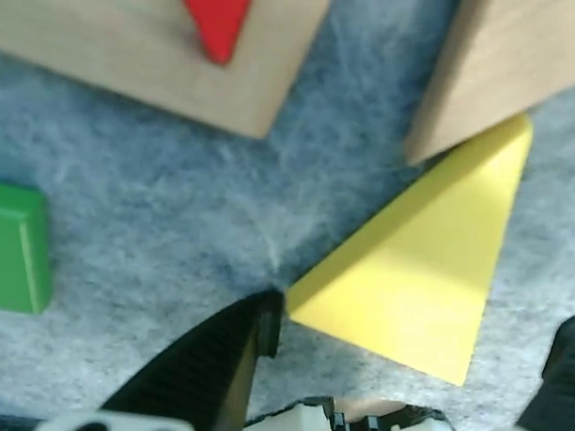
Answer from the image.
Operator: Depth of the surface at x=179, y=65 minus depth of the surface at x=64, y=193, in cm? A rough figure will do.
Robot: Approx. -3 centimeters.
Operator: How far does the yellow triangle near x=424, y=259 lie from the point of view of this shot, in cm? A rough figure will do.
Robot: Approx. 9 centimeters.
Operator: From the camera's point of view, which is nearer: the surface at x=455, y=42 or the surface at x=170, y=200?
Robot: The surface at x=455, y=42.
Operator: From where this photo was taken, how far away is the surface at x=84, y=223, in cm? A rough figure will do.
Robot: Approx. 9 centimeters.
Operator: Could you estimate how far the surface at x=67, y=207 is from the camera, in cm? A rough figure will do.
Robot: Approx. 9 centimeters.
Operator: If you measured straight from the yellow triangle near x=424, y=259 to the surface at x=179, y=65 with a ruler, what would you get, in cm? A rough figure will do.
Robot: Approx. 6 centimeters.
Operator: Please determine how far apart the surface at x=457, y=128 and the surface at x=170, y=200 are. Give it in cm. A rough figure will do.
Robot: Approx. 6 centimeters.
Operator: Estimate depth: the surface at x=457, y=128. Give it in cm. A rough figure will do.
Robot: Approx. 7 centimeters.
